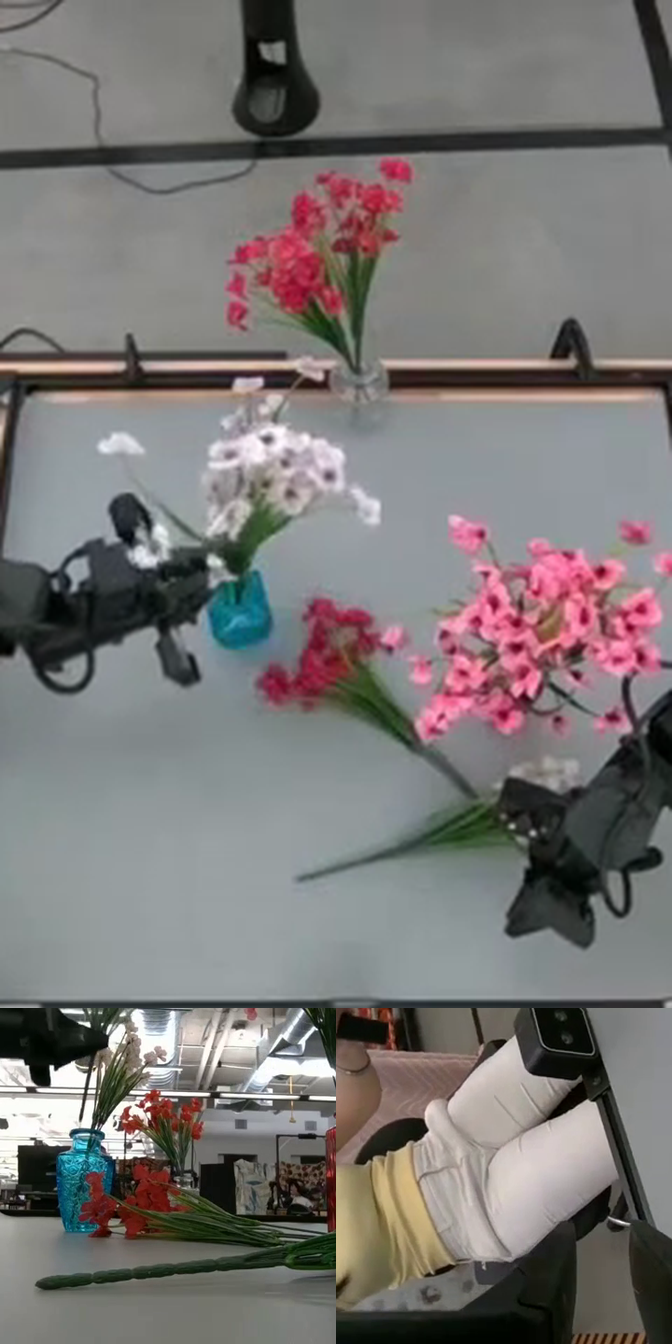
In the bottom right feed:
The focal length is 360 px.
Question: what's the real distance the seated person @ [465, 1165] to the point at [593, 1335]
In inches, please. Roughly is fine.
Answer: Just about 48 in.

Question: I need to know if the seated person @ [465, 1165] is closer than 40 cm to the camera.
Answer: no

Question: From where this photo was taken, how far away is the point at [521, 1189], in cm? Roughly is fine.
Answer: About 65 cm.

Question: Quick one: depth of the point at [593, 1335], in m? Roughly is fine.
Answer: It's roughly 1.54 m from the lens.

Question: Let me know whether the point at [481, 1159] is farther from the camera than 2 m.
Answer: no

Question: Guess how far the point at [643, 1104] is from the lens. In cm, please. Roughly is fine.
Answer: 21 cm or so.

